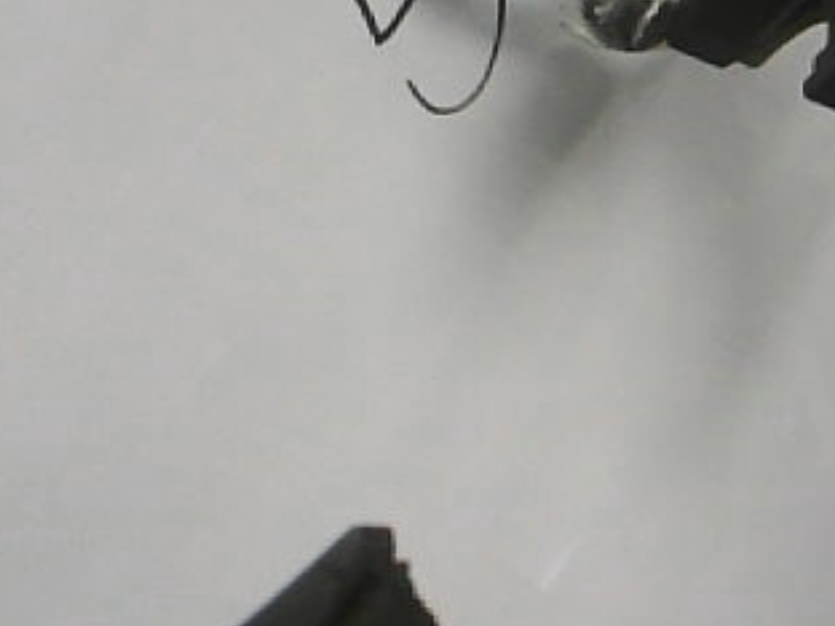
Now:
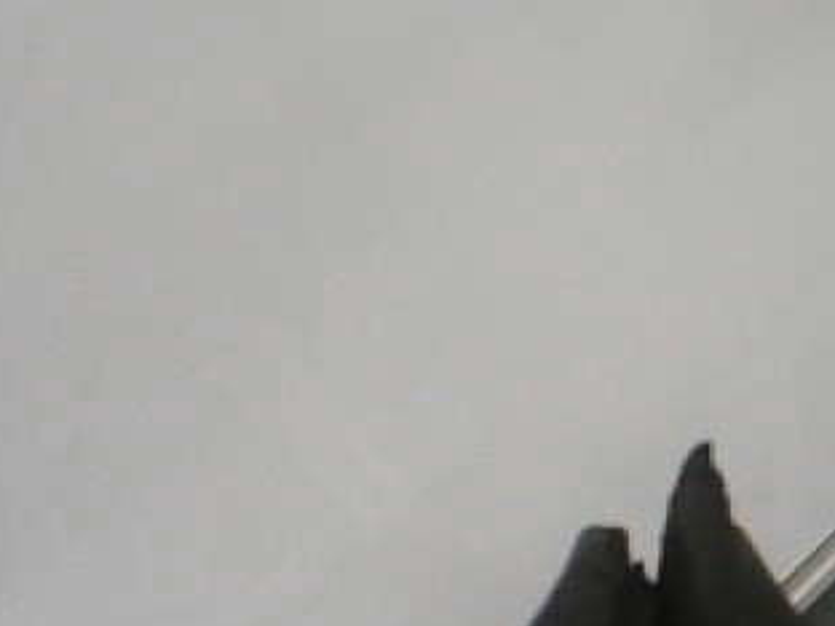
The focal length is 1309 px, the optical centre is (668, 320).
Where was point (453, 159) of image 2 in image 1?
[403, 345]
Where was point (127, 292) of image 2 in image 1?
[114, 605]
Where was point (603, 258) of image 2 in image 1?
[583, 380]
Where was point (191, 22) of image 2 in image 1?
[93, 319]
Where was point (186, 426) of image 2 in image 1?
out of view
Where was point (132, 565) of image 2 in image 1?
out of view
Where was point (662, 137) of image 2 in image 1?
[609, 239]
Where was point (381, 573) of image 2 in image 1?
out of view
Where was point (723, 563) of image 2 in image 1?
on the gripper
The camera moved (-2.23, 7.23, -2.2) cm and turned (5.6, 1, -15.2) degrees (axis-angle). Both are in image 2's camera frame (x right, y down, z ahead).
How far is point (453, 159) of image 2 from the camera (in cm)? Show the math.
Same point in image 1: (403, 345)
Lens distortion: small
Without the rotation = (403, 345) rotated by (-5.6, -1, 15.2) degrees = (364, 398)
Disparity in y = 398 − 159 = 239 px
Pixels from centre = 398 − 320 = 78 px
Depth = (focal length × move down − pixels from centre × move ahead) / disparity = (1309 × 7.23 − 78 × (-2.2)) / 239 = (9464.07 − (-171.6)) / 239 = 9635.67 / 239 = 40.3 cm
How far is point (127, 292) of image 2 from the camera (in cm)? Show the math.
Same point in image 1: (114, 605)
Lens distortion: small
Without the rotation = (114, 605) rotated by (-5.6, -1, 15.2) degrees = (1, 579)
Disparity in y = 579 − 292 = 287 px
Pixels from centre = 579 − 320 = 259 px
Depth = (focal length × move down − pixels from centre × move ahead) / disparity = (1309 × 7.23 − 259 × (-2.2)) / 287 = (9464.07 − (-569.8)) / 287 = 10033.87 / 287 = 35.0 cm
